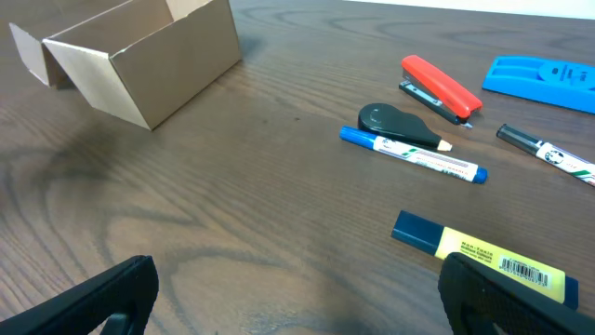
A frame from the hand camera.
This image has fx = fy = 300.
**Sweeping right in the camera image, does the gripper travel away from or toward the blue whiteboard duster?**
toward

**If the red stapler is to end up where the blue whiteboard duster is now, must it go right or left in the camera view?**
right

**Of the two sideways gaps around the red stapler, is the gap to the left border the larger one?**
yes

